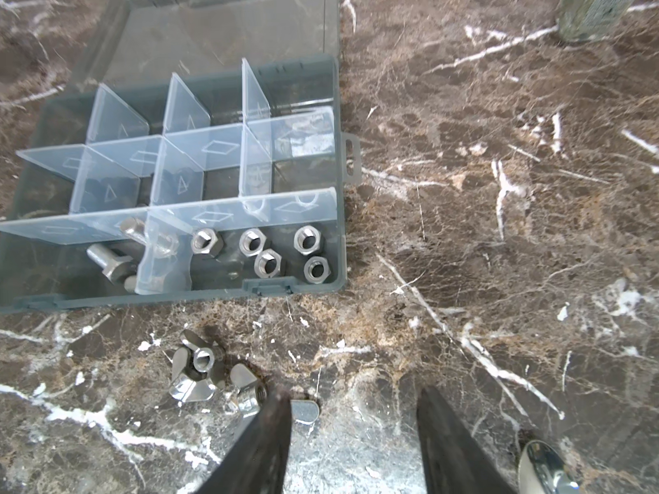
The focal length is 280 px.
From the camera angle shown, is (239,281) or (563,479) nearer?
(563,479)

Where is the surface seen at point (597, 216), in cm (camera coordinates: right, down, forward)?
(22.2, -2.4, 20.8)

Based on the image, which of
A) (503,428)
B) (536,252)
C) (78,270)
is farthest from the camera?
(78,270)

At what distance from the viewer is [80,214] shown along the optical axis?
0.251 metres

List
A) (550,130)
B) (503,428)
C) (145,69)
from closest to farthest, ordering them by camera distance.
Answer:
(503,428) → (550,130) → (145,69)

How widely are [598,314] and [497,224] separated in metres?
0.095

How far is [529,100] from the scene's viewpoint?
0.808 feet

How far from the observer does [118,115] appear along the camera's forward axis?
293 millimetres

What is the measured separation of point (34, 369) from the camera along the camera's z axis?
28.3 cm

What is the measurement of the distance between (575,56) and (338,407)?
37.4 cm

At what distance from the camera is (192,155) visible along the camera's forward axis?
0.888 ft

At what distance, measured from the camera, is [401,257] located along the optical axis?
235mm

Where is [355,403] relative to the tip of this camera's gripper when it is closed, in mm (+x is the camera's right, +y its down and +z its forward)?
(13, 63, 120)

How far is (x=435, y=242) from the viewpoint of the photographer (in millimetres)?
232

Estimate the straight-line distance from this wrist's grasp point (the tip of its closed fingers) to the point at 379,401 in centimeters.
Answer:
13.5

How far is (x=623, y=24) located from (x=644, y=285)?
0.245 m

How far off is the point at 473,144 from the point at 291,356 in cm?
24.1

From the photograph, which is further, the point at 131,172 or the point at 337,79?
the point at 131,172

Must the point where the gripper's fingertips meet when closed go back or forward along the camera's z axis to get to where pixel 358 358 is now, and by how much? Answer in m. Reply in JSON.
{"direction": "forward", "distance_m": 0.128}

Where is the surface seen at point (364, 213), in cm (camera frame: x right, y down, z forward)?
(3.4, -2.9, 25.3)

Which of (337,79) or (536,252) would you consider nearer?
(536,252)

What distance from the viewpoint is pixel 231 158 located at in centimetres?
27.8

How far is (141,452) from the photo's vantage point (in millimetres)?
242

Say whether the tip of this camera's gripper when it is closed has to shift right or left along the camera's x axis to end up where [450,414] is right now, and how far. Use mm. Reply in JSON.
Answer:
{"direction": "right", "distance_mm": 26}

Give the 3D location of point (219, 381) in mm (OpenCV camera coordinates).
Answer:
(-84, 98, 227)

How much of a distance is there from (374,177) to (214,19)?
0.966 ft

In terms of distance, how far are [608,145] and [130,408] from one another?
46.4 centimetres
